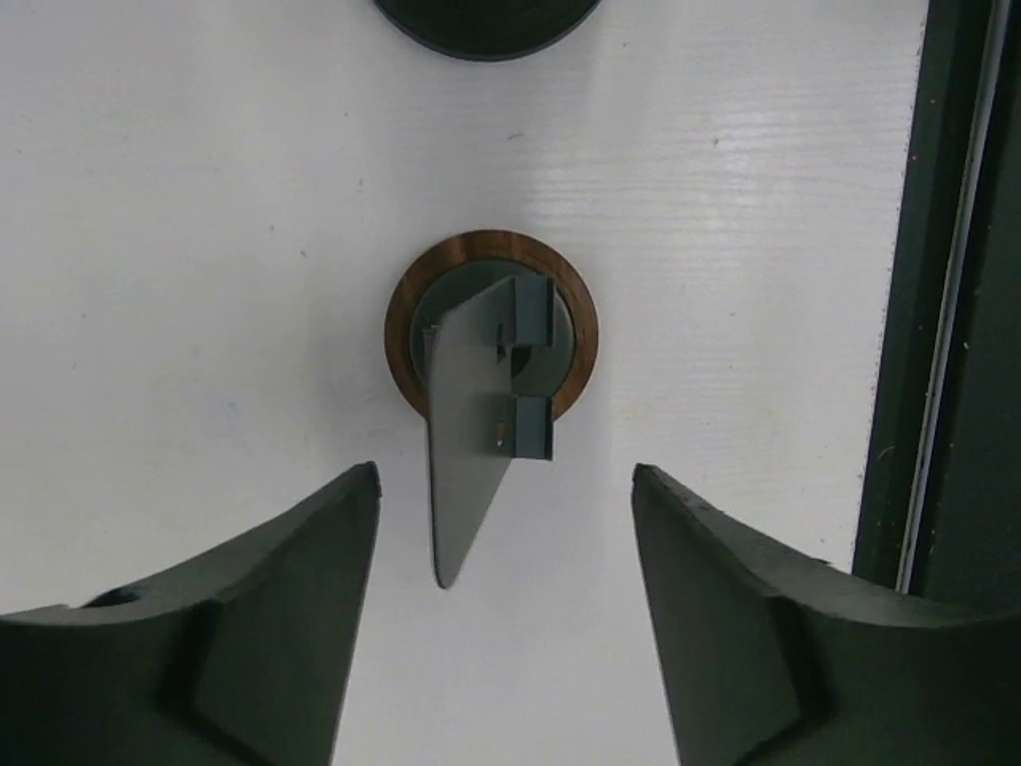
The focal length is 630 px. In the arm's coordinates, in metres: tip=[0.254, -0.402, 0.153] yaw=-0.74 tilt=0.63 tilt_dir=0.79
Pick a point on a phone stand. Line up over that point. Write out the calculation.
Phone stand: at (567, 319)
Going straight down, the gripper lands at: (502, 351)
Error right in the picture ≈ 0.028 m
Error up in the picture ≈ 0.016 m
Picture right, in the arm's axes = (cos(yaw), sin(yaw)) = (cos(-0.74), sin(-0.74)) = (0.738, -0.674)
Picture up, in the arm's axes = (-sin(yaw), cos(yaw)) = (0.674, 0.738)
Move = error right × picture right + error up × picture up = 0.028 × (0.738, -0.674) + 0.016 × (0.674, 0.738) = (0.031, -0.007) m
Target = tip + move = (0.254, -0.402) + (0.031, -0.007) = (0.285, -0.409) m
Distance to move = √(0.031² + (-0.007)²) = 0.032 m
Lined up before the move (within 0.02 m)? 0.032 ≥ 0.02, so no
